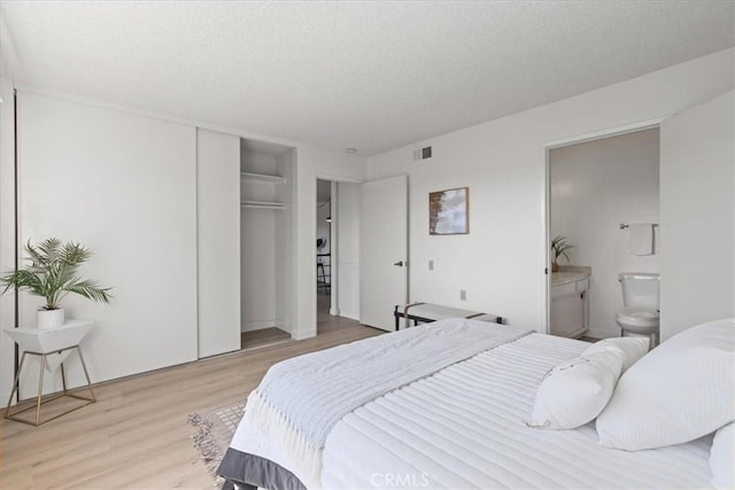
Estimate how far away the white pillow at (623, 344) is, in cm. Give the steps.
Opposite edges: (583, 353), (650, 348)
Physical size: about 27.2 cm
Size in pixels = sqrt((650 - 583)^2 + (353 - 348)^2) = 67 px
Focal length: about 340 px
Depth = focal length * physical size / size in pixels = 340 * 27.2 / 67 = 138.0 cm
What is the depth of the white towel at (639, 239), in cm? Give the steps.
Opposite edges: (641, 222), (641, 256)
Physical size: about 37.1 cm
Size in pixels = 256 - 222 = 34 px
Depth = focal length * physical size / size in pixels = 340 * 37.1 / 34 = 371.0 cm
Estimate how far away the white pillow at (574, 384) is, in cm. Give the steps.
Opposite edges: (526, 423), (619, 350)
Physical size: about 35.8 cm
Size in pixels = sqrt((619 - 526)^2 + (423 - 350)^2) = 118 px
Depth = focal length * physical size / size in pixels = 340 * 35.8 / 118 = 103.2 cm
